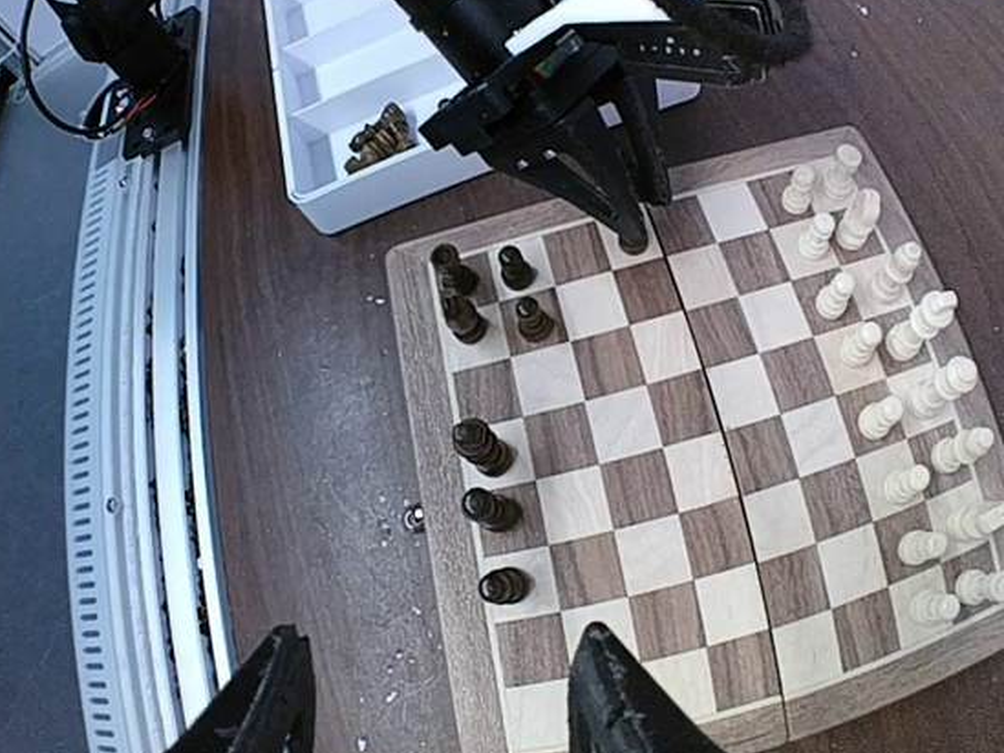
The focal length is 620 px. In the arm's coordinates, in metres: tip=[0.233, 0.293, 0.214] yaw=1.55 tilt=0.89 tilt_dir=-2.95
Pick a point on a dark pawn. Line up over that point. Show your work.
Dark pawn: at (474, 437)
Where the gripper would land: (543, 619)
Offset right in the picture ≈ -0.018 m
Offset up in the picture ≈ 0.073 m
Picture right, in the arm's axes = (cos(yaw), sin(yaw)) = (cos(1.55), sin(1.55)) = (0.021, 1.000)
Picture up, in the arm's axes = (-sin(yaw), cos(yaw)) = (-1.000, 0.021)
Move = offset right · picture right + offset up · picture up = -0.018 · (0.021, 1.000) + 0.073 · (-1.000, 0.021) = (-0.073, -0.016) m
Target = tip + move = (0.233, 0.293) + (-0.073, -0.016) = (0.160, 0.277) m
Distance to move = √((-0.073)² + (-0.016)²) = 0.075 m
Lined up to begin with (within 0.02 m)? 0.075 ≥ 0.02, so no
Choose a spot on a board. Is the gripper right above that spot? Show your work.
Board: at (694, 481)
Where the gripper would land: (543, 619)
Offset right in the picture ≈ 0.071 m
Offset up in the picture ≈ 0.054 m
Picture right, in the arm's axes = (cos(yaw), sin(yaw)) = (cos(1.55), sin(1.55)) = (0.021, 1.000)
Picture up, in the arm's axes = (-sin(yaw), cos(yaw)) = (-1.000, 0.021)
Move = offset right · picture right + offset up · picture up = 0.071 · (0.021, 1.000) + 0.054 · (-1.000, 0.021) = (-0.053, 0.072) m
Target = tip + move = (0.233, 0.293) + (-0.053, 0.072) = (0.180, 0.365) m
Distance to move = √((-0.053)² + 0.072²) = 0.089 m
Lined up (within 0.02 m)? 0.089 ≥ 0.02, so no
